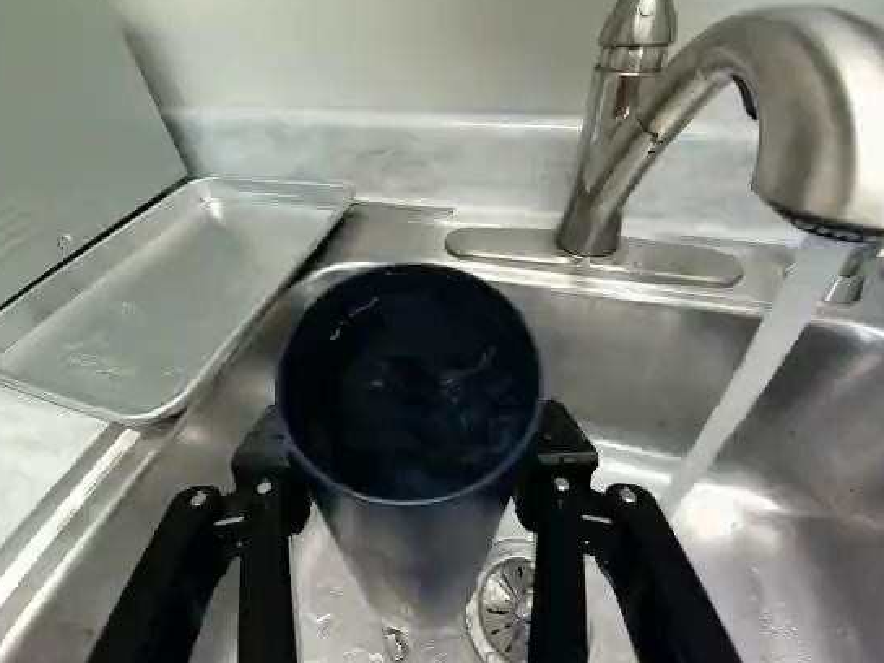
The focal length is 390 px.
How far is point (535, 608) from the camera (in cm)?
9.0
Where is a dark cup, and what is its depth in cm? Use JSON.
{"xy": [411, 398], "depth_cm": 16.9}
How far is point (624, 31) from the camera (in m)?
0.245
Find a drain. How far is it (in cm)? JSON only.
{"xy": [502, 600], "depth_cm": 36.1}
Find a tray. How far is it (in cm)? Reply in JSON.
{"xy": [160, 301], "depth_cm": 36.3}
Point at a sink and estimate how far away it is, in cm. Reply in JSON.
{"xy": [850, 431], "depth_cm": 31.5}
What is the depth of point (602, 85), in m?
0.267
